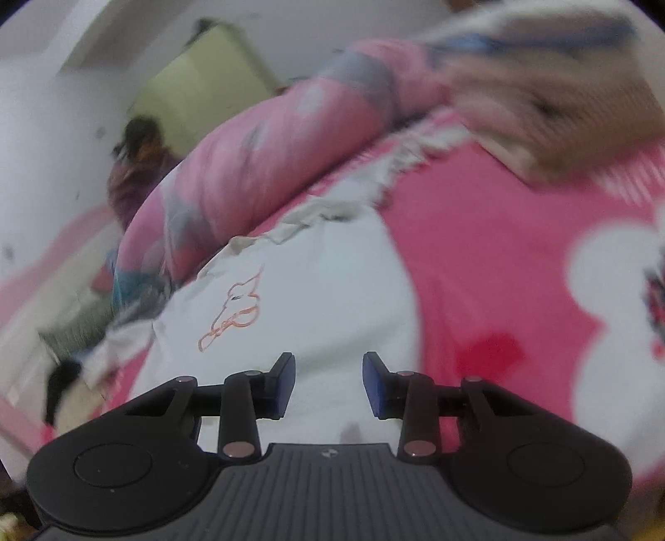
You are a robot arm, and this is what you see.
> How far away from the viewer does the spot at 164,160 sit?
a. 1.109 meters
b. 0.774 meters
a
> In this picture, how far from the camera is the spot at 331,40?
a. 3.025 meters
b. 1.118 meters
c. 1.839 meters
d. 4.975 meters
c
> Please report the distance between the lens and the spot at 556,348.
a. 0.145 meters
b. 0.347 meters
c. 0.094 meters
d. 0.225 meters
a
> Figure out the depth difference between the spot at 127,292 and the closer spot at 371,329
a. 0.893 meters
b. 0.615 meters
b
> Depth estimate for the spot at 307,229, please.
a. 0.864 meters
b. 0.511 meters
b
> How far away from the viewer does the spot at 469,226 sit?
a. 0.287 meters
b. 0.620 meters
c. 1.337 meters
a
